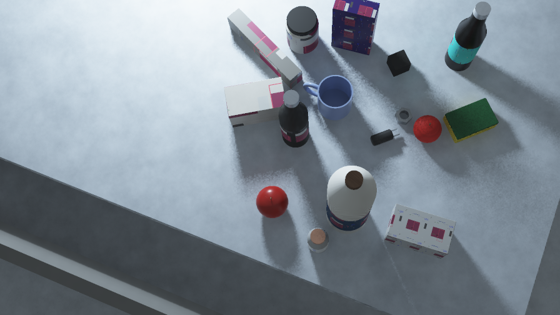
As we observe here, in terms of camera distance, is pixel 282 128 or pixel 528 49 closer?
pixel 282 128

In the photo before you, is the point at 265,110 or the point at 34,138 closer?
the point at 265,110

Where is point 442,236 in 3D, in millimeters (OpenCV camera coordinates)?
(320, 156, 1263)

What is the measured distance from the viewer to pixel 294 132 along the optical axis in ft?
4.287

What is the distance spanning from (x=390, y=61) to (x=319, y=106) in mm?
188

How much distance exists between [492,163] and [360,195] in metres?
0.425

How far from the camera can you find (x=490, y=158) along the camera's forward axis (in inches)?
54.21

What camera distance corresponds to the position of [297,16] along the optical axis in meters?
1.381

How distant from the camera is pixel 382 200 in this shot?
1367 mm

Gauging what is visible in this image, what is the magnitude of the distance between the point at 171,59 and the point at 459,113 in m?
0.661

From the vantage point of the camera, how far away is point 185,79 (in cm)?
147.0

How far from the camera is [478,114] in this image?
1.371 m

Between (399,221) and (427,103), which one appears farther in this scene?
(427,103)

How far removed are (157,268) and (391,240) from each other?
1075 millimetres

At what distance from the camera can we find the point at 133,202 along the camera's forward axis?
139.9 cm

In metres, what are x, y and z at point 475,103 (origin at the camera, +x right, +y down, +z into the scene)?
(0.422, -0.116, 1.378)

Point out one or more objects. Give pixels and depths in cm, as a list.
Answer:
- jar [302,29]: 137.2 cm
- box [265,48]: 142.6 cm
- sponge [470,120]: 136.9 cm

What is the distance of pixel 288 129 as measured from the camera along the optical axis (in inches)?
50.91
